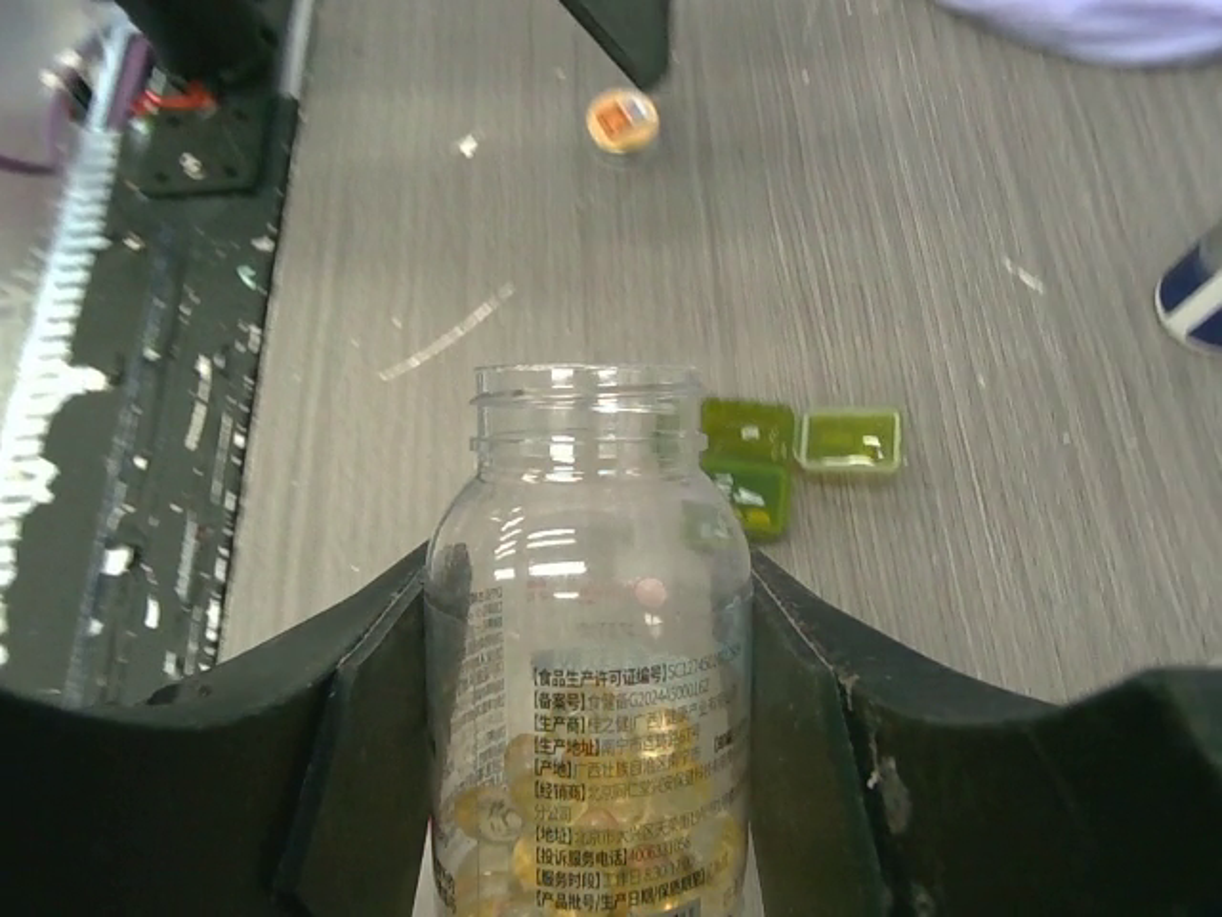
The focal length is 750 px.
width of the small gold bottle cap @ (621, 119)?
1.5 inches
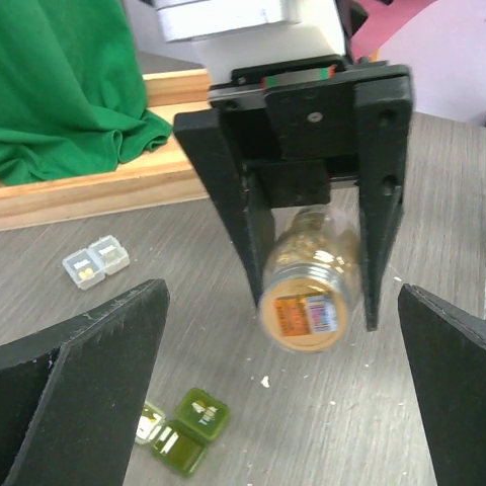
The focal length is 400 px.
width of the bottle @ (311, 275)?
1.8 inches
